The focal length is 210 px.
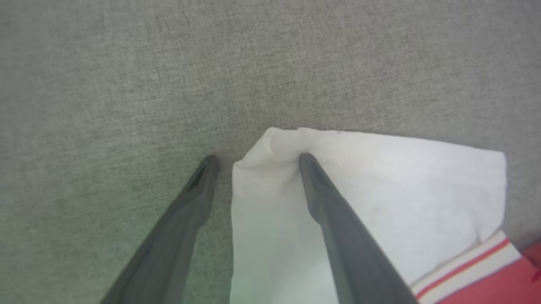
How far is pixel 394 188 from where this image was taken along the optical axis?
106 millimetres

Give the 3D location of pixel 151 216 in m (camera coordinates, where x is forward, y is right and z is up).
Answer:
(0.093, -0.054, -0.032)

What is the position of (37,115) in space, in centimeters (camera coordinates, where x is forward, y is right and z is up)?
(8.6, -10.2, 1.3)

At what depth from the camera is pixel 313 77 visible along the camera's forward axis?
0.097 metres

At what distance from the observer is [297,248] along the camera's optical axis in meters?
0.102

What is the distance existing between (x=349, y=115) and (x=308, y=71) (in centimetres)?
2.8

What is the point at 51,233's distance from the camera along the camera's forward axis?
0.292 ft

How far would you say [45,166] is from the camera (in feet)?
0.286

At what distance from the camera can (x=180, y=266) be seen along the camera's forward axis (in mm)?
63

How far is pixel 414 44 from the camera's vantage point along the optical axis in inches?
4.01

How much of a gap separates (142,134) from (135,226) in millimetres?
42

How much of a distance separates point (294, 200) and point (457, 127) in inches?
3.76

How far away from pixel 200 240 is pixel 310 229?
53 millimetres

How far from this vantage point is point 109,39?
0.290 ft

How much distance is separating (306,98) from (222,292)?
0.337ft

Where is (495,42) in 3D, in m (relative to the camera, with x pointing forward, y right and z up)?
(0.107, 0.126, 0.058)

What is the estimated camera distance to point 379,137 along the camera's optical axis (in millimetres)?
102

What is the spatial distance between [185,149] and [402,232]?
11.6 cm
